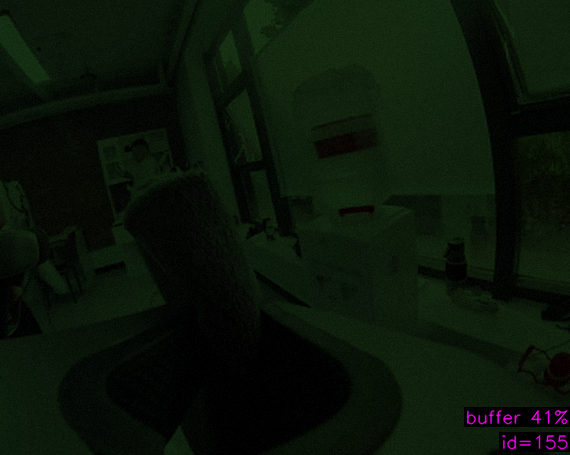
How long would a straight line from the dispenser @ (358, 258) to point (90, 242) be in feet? ~12.2 ft.
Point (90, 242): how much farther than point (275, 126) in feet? ~3.1 ft.
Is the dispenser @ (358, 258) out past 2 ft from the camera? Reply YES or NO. YES.
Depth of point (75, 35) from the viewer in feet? ~4.8 ft.
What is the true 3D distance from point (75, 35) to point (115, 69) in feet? ~3.3 ft.
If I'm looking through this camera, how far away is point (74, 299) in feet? ~7.5 ft.
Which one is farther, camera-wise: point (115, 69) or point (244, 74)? Point (115, 69).
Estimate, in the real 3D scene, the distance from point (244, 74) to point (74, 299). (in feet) ~10.4 ft.
